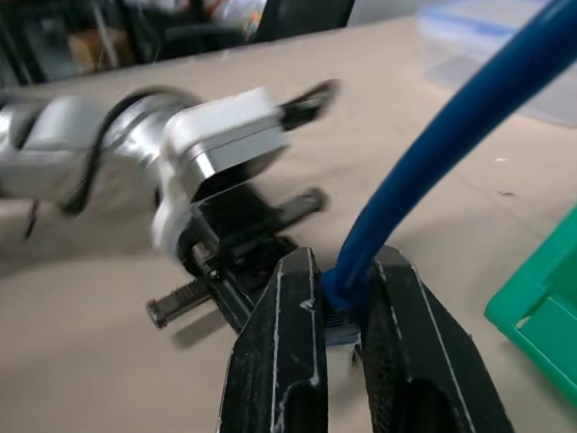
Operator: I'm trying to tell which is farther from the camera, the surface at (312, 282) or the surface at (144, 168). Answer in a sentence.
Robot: Given the surface at (312, 282) and the surface at (144, 168), the farther one from the lens is the surface at (144, 168).
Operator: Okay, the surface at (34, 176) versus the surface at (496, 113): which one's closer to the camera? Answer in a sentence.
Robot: Of the surface at (34, 176) and the surface at (496, 113), the one in front from the camera's view is the surface at (496, 113).
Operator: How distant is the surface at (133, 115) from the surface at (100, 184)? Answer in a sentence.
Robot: Measured point to point, the surface at (100, 184) and the surface at (133, 115) are 5.0cm apart.
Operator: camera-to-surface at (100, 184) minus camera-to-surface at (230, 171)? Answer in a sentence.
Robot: Taking the surface at (230, 171) as the reference, the surface at (100, 184) is farther away by 7.6cm.
